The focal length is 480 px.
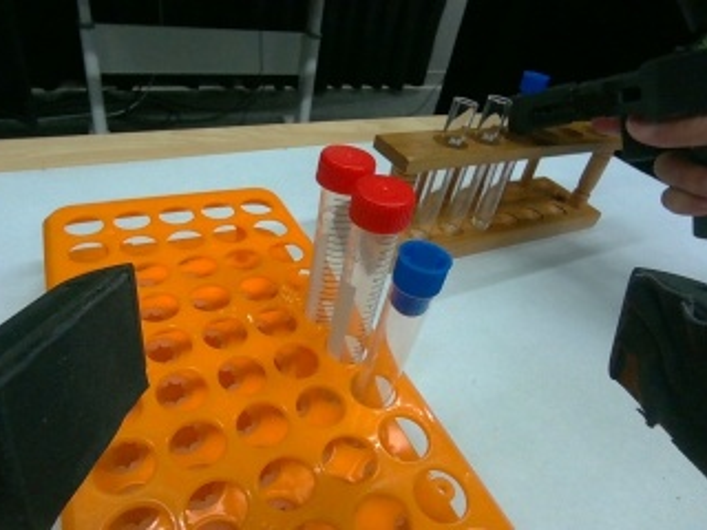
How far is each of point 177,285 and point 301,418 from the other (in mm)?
85

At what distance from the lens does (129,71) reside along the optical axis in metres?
1.557

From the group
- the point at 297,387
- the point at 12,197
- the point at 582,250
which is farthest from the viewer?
the point at 582,250

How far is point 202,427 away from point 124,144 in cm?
36.3

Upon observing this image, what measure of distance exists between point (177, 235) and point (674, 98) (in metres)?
0.272

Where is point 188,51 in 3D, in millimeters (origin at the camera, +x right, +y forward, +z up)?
(-564, 1612, 730)

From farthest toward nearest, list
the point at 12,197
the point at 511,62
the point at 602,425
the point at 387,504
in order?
the point at 511,62
the point at 12,197
the point at 602,425
the point at 387,504

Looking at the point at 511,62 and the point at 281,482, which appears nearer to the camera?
the point at 281,482

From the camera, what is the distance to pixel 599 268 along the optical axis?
384 millimetres

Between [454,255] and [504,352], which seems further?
[454,255]

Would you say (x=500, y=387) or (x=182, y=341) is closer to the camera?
(x=182, y=341)

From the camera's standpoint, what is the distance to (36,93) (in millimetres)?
1854

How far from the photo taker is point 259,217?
0.869 feet

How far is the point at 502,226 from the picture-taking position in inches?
14.91

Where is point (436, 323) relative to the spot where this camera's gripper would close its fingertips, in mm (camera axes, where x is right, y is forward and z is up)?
(46, 183, -28)

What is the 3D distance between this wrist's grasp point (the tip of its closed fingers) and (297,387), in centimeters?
8.0

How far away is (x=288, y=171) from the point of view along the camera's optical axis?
16.36 inches

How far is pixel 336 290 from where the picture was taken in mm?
182

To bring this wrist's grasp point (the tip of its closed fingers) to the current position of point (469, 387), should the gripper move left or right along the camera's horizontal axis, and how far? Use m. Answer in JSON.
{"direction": "right", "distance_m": 0.058}

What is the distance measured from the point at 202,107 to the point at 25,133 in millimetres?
677

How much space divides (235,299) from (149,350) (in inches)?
1.68

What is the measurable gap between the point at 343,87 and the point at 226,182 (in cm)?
231.0

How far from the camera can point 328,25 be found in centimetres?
225.7

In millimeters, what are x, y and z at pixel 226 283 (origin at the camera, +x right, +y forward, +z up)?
(-58, 217, -9)

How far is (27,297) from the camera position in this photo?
25.0cm

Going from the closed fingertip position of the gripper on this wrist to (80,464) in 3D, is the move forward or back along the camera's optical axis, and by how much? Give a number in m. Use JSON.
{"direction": "back", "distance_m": 0.045}

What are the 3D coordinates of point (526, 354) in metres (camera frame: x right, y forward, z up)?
(0.103, 0.291, -0.053)
